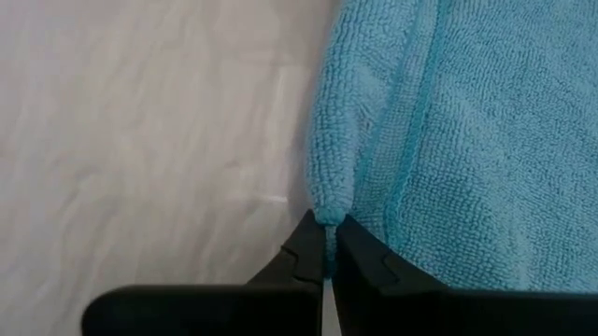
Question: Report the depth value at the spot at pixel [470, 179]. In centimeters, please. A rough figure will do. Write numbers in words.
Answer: Thirteen centimetres

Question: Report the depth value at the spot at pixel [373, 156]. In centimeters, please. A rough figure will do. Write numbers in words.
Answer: Thirteen centimetres

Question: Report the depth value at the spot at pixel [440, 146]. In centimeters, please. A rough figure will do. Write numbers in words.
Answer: Thirteen centimetres

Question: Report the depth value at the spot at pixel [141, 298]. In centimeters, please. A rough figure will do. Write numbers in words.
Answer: Three centimetres

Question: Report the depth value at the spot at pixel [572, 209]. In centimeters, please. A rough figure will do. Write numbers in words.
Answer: Fifteen centimetres

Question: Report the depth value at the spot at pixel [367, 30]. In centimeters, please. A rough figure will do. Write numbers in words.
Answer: Thirteen centimetres

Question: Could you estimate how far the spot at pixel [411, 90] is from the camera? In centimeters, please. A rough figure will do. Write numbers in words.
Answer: Fourteen centimetres

